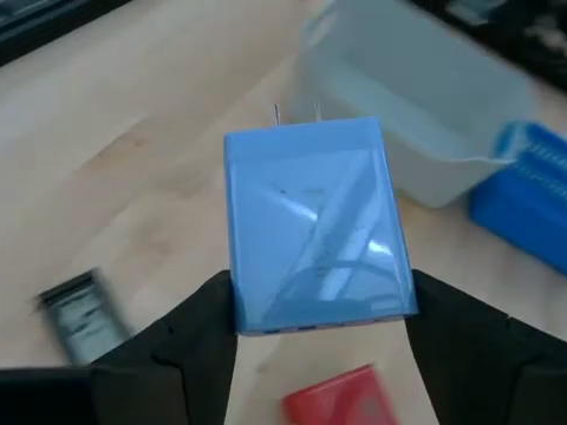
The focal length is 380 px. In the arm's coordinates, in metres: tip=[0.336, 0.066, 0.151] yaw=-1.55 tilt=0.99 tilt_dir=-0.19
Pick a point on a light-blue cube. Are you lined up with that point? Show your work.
Light-blue cube: pixel (315, 221)
Going straight down, the gripper lands at: (318, 282)
Error right in the picture ≈ -0.008 m
Error up in the picture ≈ 0.007 m
Picture right, in the arm's axes = (cos(yaw), sin(yaw)) = (cos(-1.55), sin(-1.55)) = (0.021, -1.000)
Picture up, in the arm's axes = (-sin(yaw), cos(yaw)) = (1.000, 0.021)
Move = error right × picture right + error up × picture up = -0.008 × (0.021, -1.000) + 0.007 × (1.000, 0.021) = (0.007, 0.008) m
Target = tip + move = (0.336, 0.066) + (0.007, 0.008) = (0.343, 0.074) m
Distance to move = √(0.007² + 0.008²) = 0.011 m
Lined up (within 0.02 m)? 0.011 < 0.02, so yes
